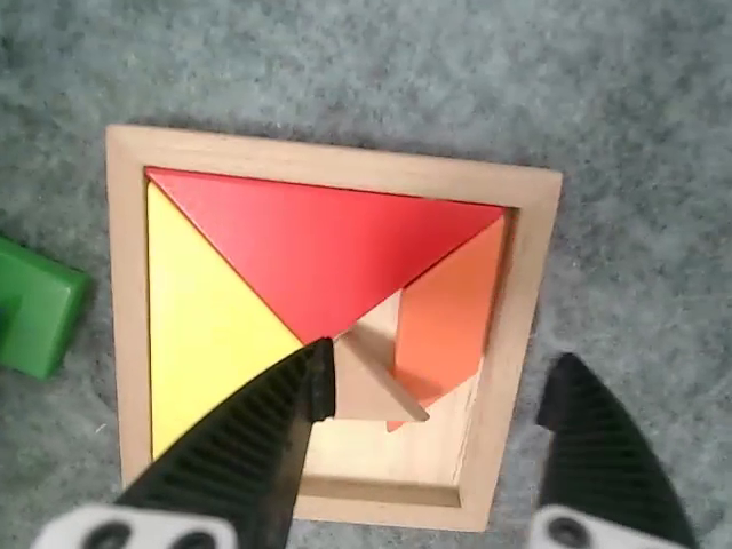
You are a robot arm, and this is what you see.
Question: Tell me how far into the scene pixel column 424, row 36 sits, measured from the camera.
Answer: ~147 millimetres

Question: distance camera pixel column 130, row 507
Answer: ~77 millimetres

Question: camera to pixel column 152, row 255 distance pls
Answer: ~151 millimetres

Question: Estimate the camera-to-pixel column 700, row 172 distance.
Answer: ~152 millimetres

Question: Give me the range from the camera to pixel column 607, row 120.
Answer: ~149 millimetres

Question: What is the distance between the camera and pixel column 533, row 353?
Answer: ~170 millimetres

